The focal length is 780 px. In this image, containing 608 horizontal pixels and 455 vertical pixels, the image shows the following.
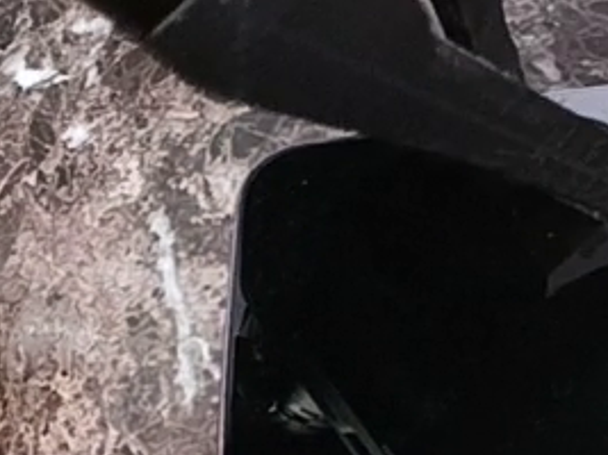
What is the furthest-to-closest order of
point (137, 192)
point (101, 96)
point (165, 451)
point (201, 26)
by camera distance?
point (101, 96) → point (137, 192) → point (165, 451) → point (201, 26)

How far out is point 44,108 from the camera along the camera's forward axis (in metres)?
0.207

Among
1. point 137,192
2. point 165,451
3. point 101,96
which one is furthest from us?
point 101,96

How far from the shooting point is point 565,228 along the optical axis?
128 mm

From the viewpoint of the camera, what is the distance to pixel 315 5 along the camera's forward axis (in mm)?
56

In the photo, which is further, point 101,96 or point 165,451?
point 101,96

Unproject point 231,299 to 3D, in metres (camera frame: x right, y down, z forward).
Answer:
(-0.013, 0.013, 0.143)

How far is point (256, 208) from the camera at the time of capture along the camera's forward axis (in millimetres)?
151

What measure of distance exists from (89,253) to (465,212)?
8.6cm

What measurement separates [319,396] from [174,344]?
0.039 meters

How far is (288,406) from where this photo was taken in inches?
5.03

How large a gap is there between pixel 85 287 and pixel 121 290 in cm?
1.0

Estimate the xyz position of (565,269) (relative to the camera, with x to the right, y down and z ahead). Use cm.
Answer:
(4.3, 0.7, 12.4)

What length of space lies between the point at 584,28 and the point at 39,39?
15.5cm

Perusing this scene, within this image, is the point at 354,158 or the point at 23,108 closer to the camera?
the point at 354,158

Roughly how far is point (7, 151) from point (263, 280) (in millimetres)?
100

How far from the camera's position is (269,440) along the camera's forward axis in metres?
0.126

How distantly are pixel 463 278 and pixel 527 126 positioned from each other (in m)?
0.052

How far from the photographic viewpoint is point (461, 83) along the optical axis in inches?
2.79

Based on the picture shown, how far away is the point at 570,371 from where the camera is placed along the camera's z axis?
0.115 meters

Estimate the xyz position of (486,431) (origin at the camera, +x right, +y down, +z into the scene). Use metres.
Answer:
(0.028, 0.031, 0.114)

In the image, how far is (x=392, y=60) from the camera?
6.4 centimetres

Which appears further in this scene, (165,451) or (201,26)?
(165,451)
